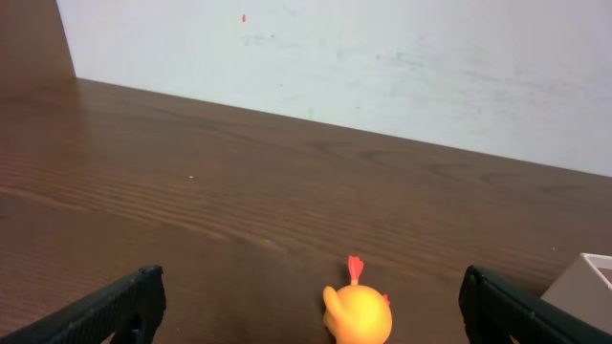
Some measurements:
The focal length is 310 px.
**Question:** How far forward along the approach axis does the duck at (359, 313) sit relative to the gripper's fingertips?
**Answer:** 8.5 cm

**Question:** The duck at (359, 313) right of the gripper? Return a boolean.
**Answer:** true

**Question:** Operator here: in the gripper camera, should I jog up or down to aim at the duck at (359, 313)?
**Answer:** down

